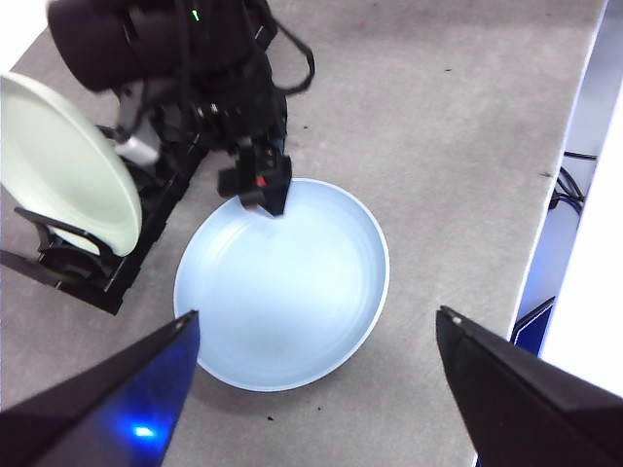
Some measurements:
Question: Is the blue plate located at (286, 289) on the left or right of the gripper as seen in the photo? Use a full sentence.
Answer: To center on the blue plate located at (286, 289), the arm must translate left.

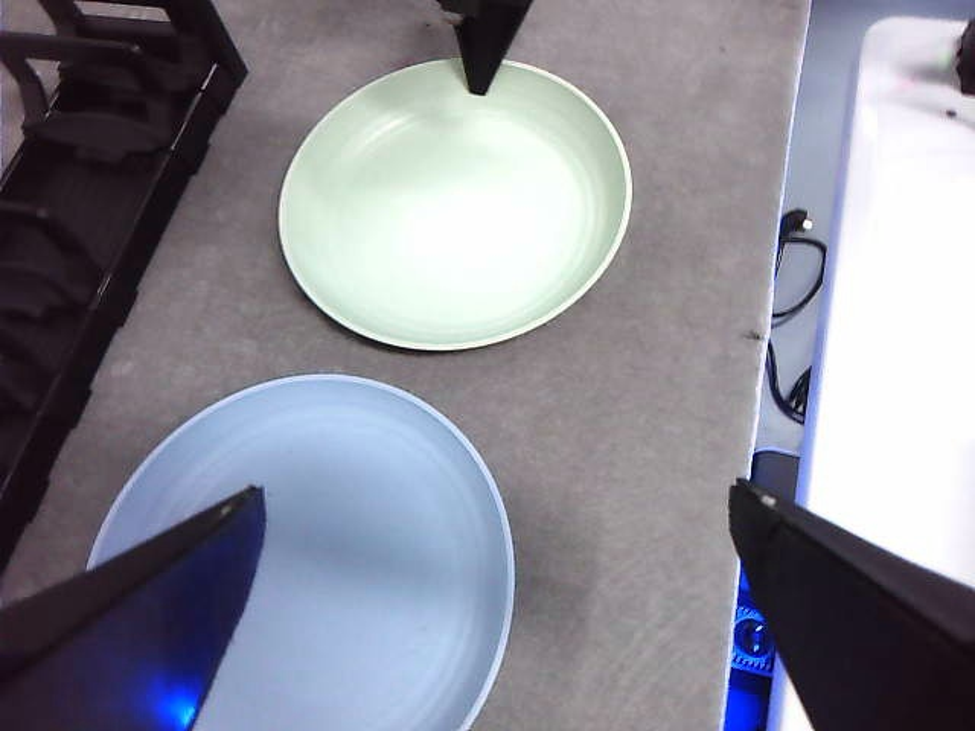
Question: Is the black plate rack located at (116, 140) on the left or right of the gripper as seen in the photo? Use a full sentence.
Answer: To center on the black plate rack located at (116, 140), the arm must translate left.

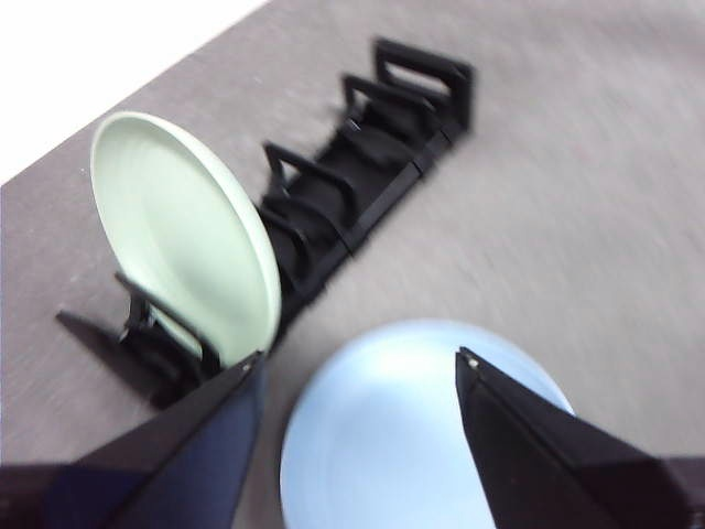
Question: Is the light green plate located at (184, 230) on the left or right of the gripper as seen in the photo? Use a full sentence.
Answer: To center on the light green plate located at (184, 230), the arm must translate left.

